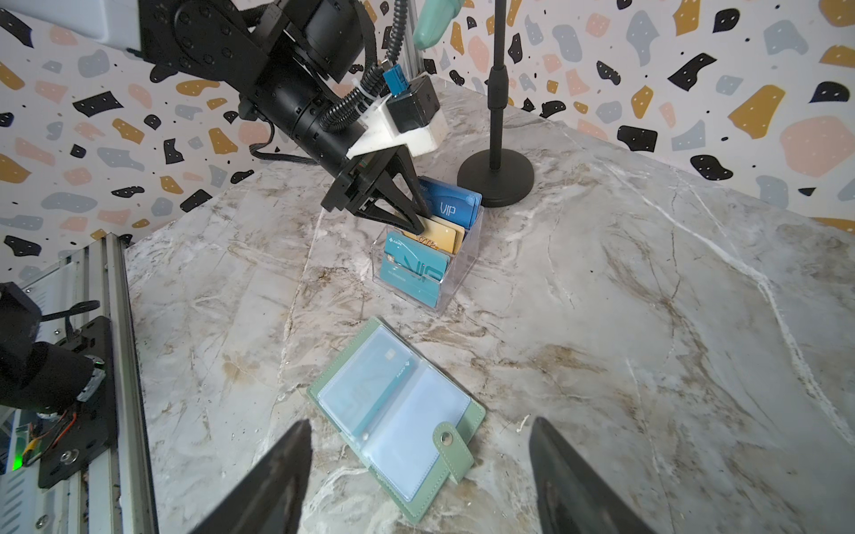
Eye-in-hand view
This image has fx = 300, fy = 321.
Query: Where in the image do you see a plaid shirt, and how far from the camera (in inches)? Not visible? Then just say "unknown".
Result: unknown
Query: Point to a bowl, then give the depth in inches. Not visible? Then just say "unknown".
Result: unknown
Query: I'm about to grab the teal card near (370, 388). How wide is it? Not visible? Then just say "unknown".
Result: 2.3in
